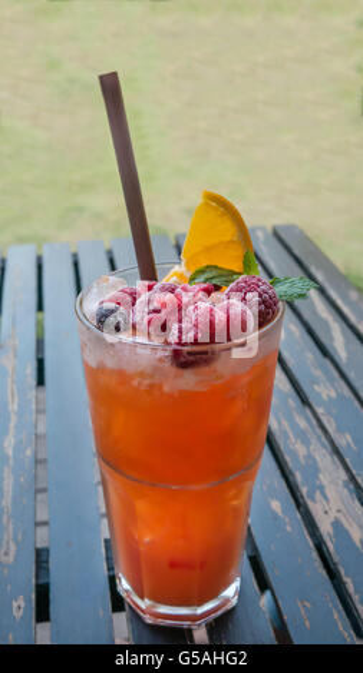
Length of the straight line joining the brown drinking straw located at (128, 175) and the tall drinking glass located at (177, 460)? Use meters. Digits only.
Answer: 0.127
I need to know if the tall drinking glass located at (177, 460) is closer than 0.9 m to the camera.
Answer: Yes
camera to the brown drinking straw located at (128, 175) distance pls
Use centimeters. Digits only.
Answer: 41.7
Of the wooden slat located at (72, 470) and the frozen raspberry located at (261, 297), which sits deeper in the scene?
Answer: wooden slat
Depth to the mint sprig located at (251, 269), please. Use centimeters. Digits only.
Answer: 42.5
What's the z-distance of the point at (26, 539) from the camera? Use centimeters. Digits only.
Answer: 45.7
